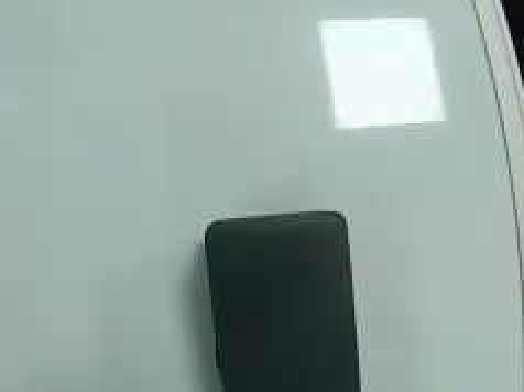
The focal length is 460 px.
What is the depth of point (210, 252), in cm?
14.9
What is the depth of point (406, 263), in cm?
19.1
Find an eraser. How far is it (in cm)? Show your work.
Position in the image: (287, 357)
Edge pixels: (218, 371), (356, 357)
Size in the image = sqrt((356 - 218)^2 + (371 - 357)^2) = 139 px
Physical size: about 4.6 cm
Depth = focal length * physical size / size in the image = 460 * 4.6 / 139 = 15.2 cm
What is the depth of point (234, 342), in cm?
14.7
